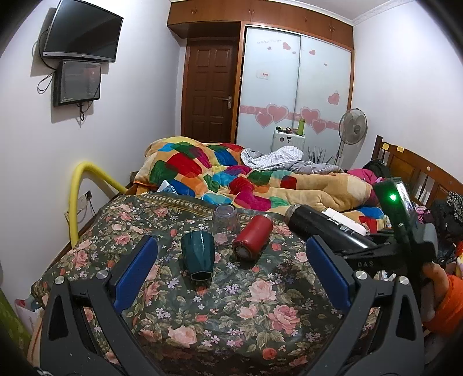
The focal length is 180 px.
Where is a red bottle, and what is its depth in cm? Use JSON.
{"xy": [248, 244], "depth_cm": 34.6}
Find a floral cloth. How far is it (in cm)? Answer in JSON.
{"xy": [264, 316], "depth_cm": 25.3}
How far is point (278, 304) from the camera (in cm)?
27.4
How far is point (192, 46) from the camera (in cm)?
218.4
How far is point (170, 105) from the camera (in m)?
2.410
